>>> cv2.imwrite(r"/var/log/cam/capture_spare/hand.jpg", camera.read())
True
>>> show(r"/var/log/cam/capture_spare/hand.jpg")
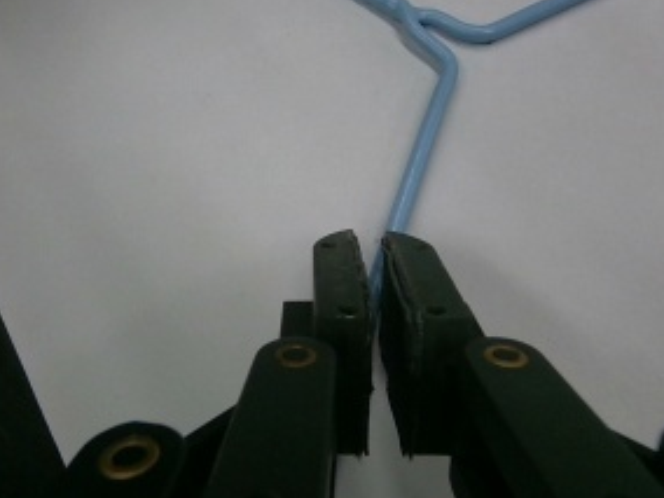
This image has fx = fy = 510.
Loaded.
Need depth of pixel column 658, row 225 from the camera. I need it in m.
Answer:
~0.112 m
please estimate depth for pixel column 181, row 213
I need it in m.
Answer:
~0.125 m
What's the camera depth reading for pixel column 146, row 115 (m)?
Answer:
~0.135 m
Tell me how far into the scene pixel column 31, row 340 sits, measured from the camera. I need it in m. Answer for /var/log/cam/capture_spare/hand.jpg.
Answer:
~0.118 m
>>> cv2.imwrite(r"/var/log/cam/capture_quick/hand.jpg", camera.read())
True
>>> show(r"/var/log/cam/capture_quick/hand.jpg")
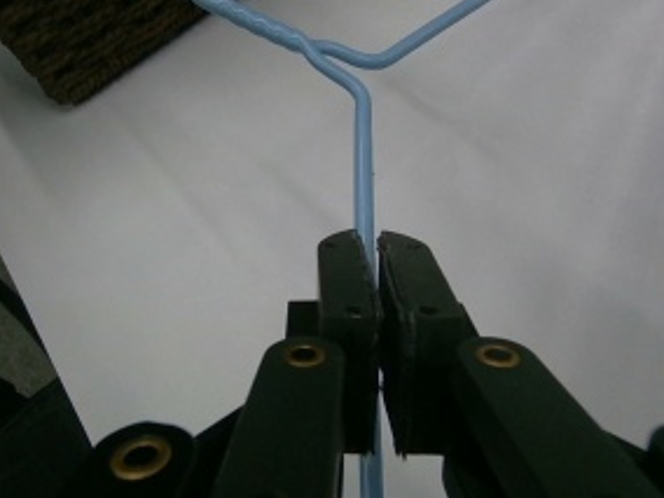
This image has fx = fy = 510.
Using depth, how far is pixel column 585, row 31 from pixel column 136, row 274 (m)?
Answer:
~0.205 m
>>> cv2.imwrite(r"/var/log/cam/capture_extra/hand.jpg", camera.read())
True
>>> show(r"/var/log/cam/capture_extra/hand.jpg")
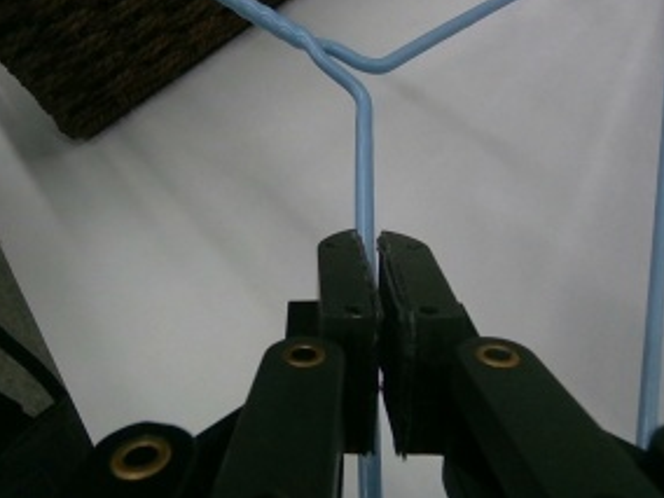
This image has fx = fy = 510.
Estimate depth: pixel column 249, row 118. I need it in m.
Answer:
~0.255 m
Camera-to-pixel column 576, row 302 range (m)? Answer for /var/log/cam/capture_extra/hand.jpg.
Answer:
~0.174 m
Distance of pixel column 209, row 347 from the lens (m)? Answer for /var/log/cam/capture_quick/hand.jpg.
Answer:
~0.180 m
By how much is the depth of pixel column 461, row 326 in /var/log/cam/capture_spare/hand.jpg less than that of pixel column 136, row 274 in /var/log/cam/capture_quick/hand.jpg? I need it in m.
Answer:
0.128 m
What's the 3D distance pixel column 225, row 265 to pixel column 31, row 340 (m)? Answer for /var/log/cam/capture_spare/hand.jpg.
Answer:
~0.049 m
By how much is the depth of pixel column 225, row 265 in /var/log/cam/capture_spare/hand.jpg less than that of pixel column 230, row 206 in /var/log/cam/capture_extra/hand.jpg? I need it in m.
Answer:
0.111 m
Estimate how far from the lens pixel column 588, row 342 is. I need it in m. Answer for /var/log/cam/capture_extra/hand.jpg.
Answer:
~0.167 m
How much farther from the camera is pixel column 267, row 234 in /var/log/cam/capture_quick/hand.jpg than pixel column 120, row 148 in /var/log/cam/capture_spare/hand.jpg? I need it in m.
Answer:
0.063 m
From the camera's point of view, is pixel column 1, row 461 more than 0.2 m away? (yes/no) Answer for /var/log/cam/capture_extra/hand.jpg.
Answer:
yes
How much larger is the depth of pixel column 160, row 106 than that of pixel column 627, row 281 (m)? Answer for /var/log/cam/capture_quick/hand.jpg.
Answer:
~0.083 m
